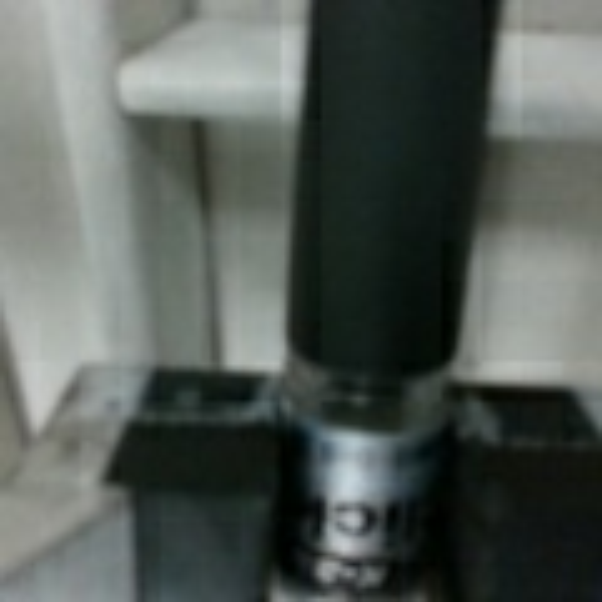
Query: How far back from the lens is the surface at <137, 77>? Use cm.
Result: Depth: 6.7 centimetres.
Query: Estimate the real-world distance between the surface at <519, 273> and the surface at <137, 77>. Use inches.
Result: ~1.8 inches
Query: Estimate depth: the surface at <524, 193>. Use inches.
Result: About 3.3 inches.
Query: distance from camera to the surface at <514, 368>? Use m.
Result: Its depth is about 0.091 metres.
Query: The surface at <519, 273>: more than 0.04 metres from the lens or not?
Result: yep
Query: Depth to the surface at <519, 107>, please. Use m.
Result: I'd estimate 0.062 metres.
